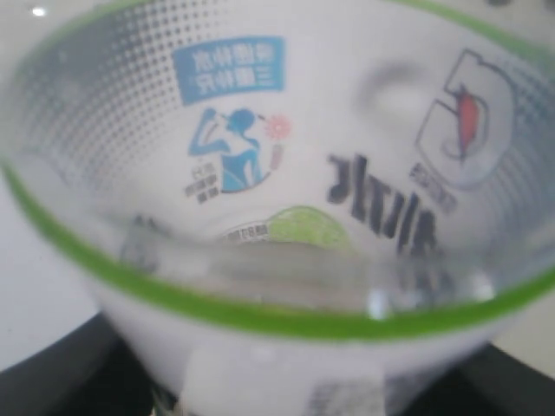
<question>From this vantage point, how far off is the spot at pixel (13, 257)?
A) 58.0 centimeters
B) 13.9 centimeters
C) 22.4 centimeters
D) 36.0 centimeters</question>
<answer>C</answer>
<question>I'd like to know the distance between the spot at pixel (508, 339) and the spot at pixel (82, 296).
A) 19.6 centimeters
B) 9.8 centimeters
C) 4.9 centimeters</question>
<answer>A</answer>
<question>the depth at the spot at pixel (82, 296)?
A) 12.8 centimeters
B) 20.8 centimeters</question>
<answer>B</answer>
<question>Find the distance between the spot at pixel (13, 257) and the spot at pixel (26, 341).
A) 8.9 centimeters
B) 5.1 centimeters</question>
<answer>B</answer>
